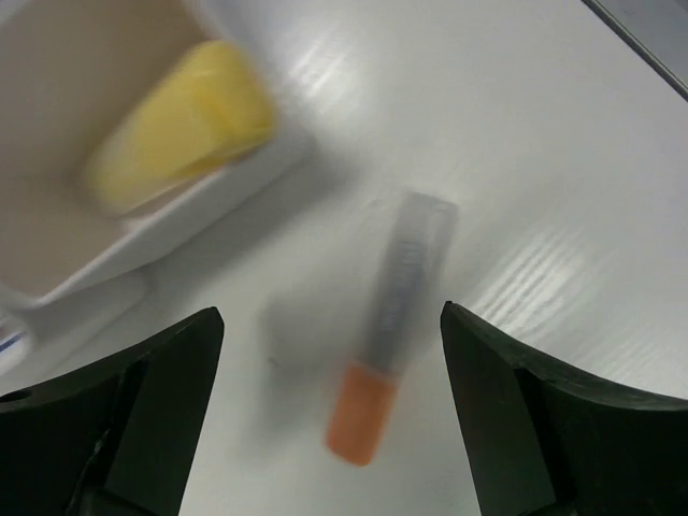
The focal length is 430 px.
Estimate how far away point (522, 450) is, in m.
0.08
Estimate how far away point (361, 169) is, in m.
0.18
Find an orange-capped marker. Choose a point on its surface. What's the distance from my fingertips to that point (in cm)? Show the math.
Where the fingertips would meet: pixel (331, 316), depth: about 14.9 cm
Orange-capped marker: pixel (426, 220), depth: about 17.8 cm
Forward = object depth - fingertip depth = 17.8 - 14.9 = 2.9 cm
Right of the fingertips: about 3.9 cm
Down from the fingertips: about -3.6 cm
Distance = sqrt(forward^2 + right^2 + down^2) = sqrt(2.9^2 + 3.9^2 + (-3.6)^2) = 6.0 cm
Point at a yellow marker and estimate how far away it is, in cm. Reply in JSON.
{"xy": [209, 113], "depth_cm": 9.6}
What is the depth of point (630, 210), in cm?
17.3
